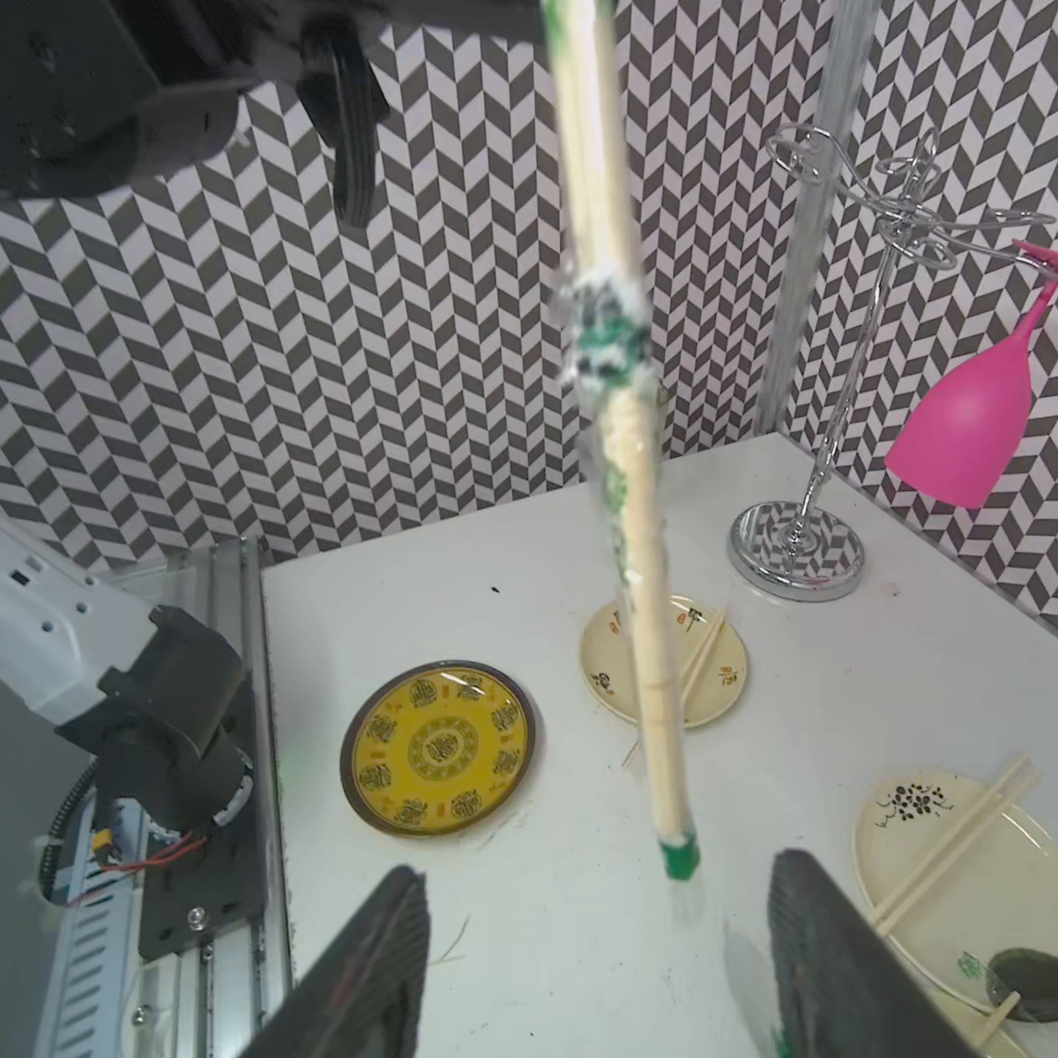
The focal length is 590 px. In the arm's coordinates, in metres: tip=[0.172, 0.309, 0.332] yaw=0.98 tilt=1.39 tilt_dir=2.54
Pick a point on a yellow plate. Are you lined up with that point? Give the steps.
Yellow plate: at (437, 746)
Where the gripper would land if it went straight down: below the picture
Offset right in the picture: about -0.089 m
Offset up in the picture: about 0.255 m
Picture right, in the arm's axes = (cos(yaw), sin(yaw)) = (cos(0.98), sin(0.98)) = (0.557, 0.830)
Picture up, in the arm's axes = (-sin(yaw), cos(yaw)) = (-0.830, 0.557)
Move = offset right * picture right + offset up * picture up = -0.089 * (0.557, 0.830) + 0.255 * (-0.830, 0.557) = (-0.261, 0.068) m
Target = tip + move = (0.172, 0.309) + (-0.261, 0.068) = (-0.089, 0.377) m
Distance to move = sqrt((-0.261)^2 + 0.068^2) = 0.270 m
Lined up (within 0.02 m)? 0.270 >= 0.02, so no
